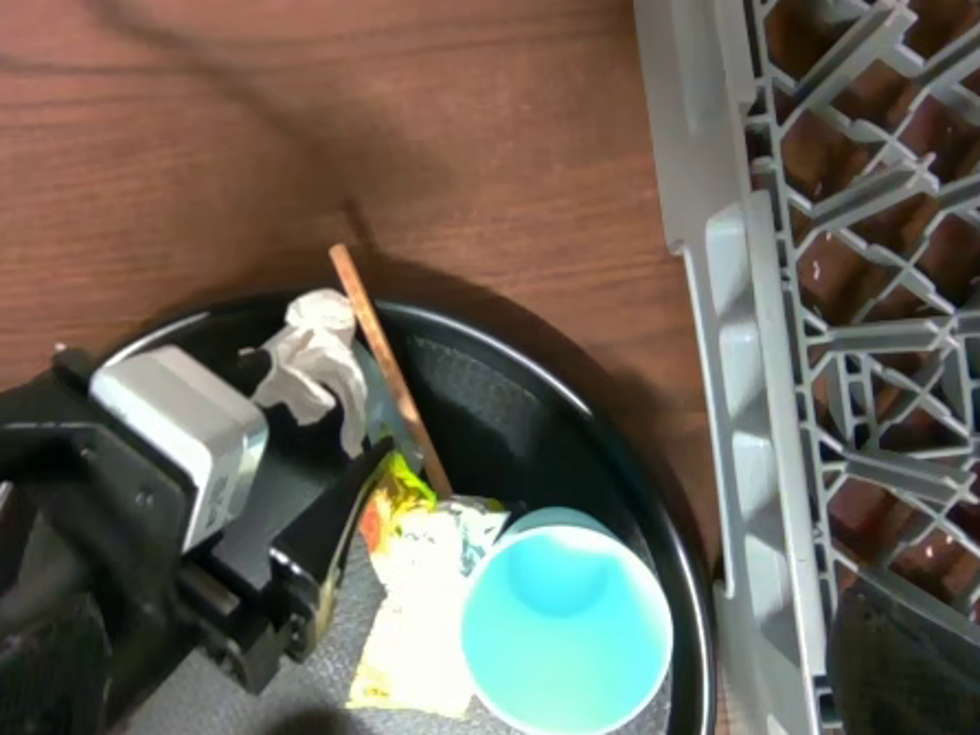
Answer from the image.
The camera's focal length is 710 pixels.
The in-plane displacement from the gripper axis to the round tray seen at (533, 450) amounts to 3 cm to the right and 9 cm down.
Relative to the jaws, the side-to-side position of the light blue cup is 4 cm to the right.
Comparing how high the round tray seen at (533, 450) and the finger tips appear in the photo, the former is higher.
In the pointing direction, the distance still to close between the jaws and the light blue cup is 17 cm.
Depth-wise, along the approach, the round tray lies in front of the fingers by 22 cm.
